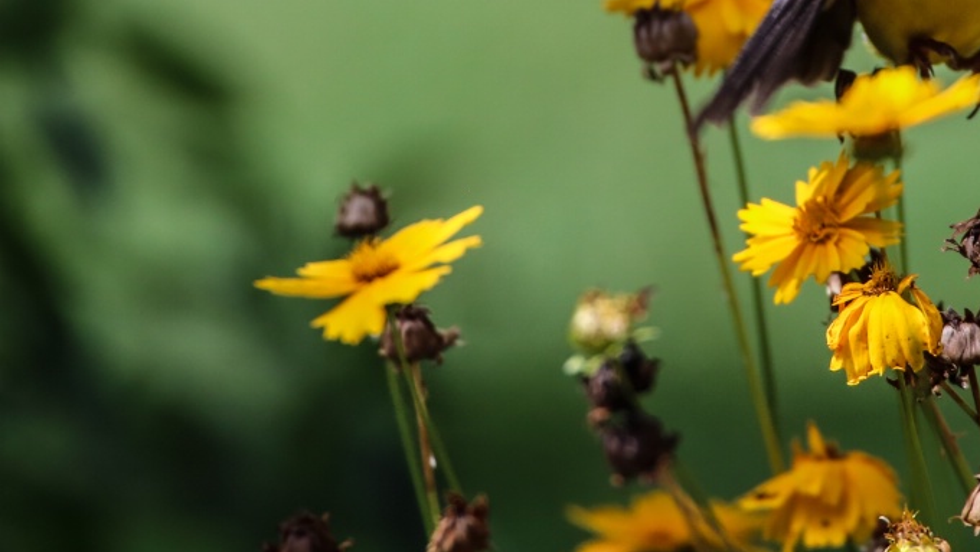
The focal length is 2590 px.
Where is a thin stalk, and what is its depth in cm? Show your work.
Location: (728, 288)
Edges: (672, 69), (778, 472)
Span in the image = √((778 − 672)² + (472 − 69)²) = 417 px
Actual span ≈ 11.5 cm
Distance from the camera = focal length × actual span ÷ span in the image = 2590 × 11.5 ÷ 417 = 71.4 cm
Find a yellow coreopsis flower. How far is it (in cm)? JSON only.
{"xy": [876, 107], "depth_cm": 59.4}
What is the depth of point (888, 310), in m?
0.606
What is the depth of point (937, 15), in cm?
78.8
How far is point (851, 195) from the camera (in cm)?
63.4
